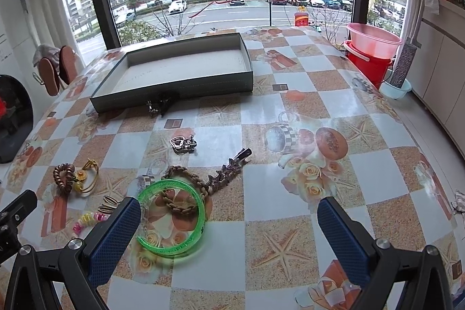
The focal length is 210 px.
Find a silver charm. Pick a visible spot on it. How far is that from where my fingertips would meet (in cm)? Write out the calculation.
Where the fingertips would meet: at (229, 197), depth ≈ 12.9 cm
Silver charm: at (182, 143), depth ≈ 25.5 cm
Forward = object depth − fingertip depth = 25.5 − 12.9 = 12.6 cm
Right of the fingertips ≈ -5.7 cm
Down from the fingertips ≈ -3.2 cm
Total distance = √(forward² + right² + down²) = √(12.6² + (-5.7)² + (-3.2)²) = 14.2 cm
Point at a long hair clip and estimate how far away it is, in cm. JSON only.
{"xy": [230, 170], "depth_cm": 21.8}
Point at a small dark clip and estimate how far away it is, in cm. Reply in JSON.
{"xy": [160, 106], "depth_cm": 31.2}
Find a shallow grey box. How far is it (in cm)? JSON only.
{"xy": [178, 96], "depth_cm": 32.4}
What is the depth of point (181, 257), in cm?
16.2
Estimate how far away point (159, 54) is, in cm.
46.2
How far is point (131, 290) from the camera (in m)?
0.138
